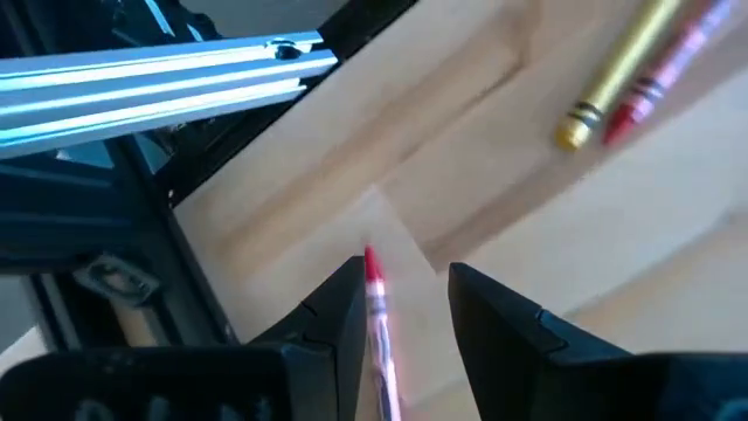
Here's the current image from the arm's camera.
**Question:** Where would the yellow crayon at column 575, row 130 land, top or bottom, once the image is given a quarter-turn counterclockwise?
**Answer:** Top.

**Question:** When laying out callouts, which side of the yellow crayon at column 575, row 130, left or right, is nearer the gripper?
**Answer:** Left.

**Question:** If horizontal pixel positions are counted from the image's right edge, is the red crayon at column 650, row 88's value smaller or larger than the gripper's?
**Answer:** Smaller.

